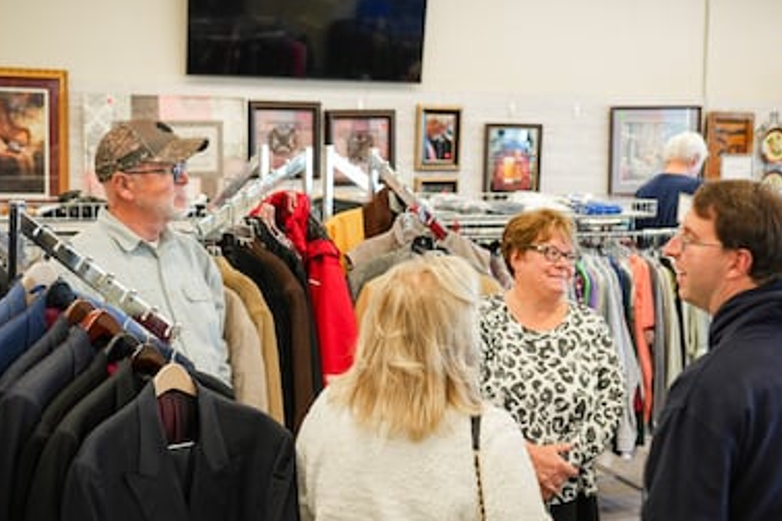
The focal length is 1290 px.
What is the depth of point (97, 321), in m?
2.586
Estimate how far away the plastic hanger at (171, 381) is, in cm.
234.0
